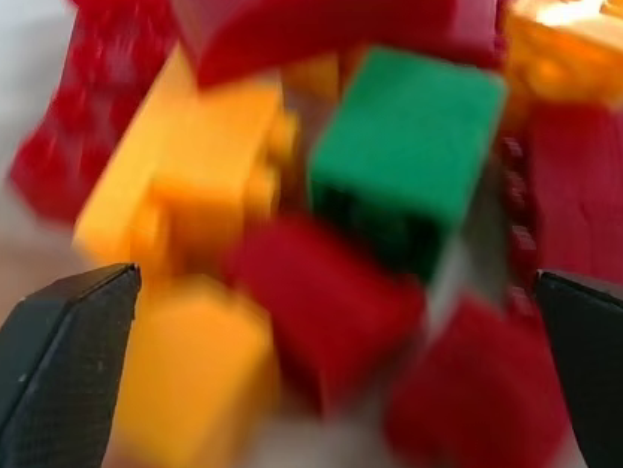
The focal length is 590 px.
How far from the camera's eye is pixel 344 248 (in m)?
0.118

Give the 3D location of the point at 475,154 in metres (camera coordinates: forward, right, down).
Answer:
(0.116, 0.032, -0.015)

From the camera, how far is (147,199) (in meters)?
0.118

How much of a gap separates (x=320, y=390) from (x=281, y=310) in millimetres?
16

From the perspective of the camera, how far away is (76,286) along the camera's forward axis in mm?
82

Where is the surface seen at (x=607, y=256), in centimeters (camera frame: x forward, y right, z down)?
(12.0, 6.0, 0.5)

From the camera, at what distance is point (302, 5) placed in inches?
4.83

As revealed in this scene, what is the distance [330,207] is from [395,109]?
0.024 meters

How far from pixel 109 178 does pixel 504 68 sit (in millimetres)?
94

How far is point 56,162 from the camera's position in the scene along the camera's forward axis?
0.132 m

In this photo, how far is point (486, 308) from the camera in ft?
0.374

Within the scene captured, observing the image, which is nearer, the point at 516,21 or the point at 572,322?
the point at 572,322

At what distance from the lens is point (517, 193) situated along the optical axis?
138 millimetres

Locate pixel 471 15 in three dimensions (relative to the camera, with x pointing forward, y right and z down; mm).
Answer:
(134, 36, -49)

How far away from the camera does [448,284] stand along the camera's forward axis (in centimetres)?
13.6

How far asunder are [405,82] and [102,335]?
8.1cm

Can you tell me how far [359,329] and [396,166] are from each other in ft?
0.106

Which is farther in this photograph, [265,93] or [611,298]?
[265,93]

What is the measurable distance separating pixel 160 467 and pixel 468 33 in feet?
0.355

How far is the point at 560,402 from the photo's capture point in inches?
3.96

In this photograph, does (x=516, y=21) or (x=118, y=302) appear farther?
(x=516, y=21)
